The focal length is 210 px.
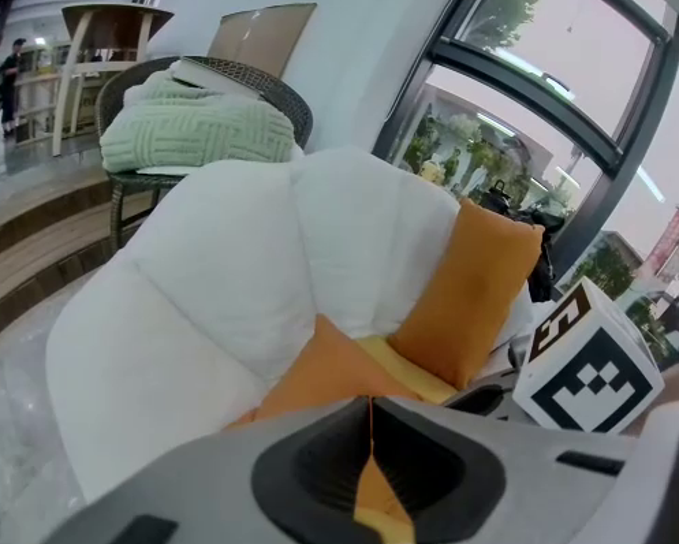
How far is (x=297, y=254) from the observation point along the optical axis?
334 millimetres

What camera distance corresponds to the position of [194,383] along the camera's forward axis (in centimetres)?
18.5

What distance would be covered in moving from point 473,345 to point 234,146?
1.824 ft

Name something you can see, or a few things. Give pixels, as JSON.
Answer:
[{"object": "green blanket", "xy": [197, 123]}, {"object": "flat orange cushion", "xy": [312, 377]}]

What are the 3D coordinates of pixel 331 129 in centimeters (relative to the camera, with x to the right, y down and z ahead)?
(-3.8, -46.4, 61.7)

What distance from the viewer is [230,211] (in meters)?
0.27

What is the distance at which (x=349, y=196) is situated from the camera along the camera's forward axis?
1.220ft

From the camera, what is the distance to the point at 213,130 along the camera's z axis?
0.995 ft

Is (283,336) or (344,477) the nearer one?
(344,477)

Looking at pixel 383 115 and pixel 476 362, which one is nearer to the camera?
pixel 476 362

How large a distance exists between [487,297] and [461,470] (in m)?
0.36

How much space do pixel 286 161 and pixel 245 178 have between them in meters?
0.12

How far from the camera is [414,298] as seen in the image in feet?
1.35

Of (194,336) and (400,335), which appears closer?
(194,336)

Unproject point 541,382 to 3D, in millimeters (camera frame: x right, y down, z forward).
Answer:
(98, 52, 63)

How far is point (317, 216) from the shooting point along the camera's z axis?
1.159 feet

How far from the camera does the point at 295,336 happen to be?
0.31 m

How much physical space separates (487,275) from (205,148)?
533 millimetres
